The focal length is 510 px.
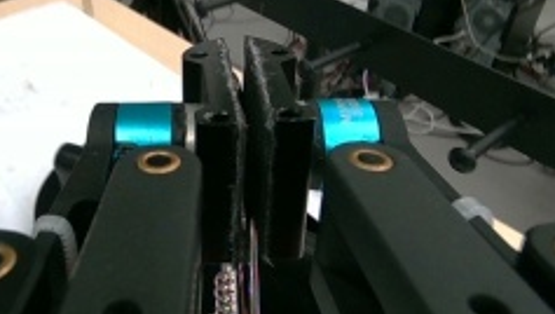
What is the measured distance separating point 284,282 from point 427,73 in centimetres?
12.0

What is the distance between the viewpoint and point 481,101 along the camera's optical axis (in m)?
0.203

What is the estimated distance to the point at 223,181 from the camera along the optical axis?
0.089 metres

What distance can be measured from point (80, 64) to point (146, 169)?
0.502m

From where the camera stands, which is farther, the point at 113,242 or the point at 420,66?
the point at 420,66

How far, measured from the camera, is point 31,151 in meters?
0.411

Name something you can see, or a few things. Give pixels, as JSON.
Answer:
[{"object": "bead chain", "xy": [230, 312]}]

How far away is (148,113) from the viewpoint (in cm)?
9.2

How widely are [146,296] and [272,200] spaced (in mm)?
44

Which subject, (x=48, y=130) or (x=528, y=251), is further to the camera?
(x=48, y=130)

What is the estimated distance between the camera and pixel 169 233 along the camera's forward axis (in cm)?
6.1

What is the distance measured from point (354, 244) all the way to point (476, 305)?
18 millimetres

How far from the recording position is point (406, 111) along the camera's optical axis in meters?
1.702

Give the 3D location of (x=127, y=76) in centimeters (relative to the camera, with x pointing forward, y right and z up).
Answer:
(51.3, -15.8, 8.4)

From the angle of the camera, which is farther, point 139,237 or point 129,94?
point 129,94

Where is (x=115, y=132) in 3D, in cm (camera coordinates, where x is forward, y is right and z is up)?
(8.9, -2.9, 0.4)

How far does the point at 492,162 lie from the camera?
4.797ft

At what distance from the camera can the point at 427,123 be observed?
1.661 m
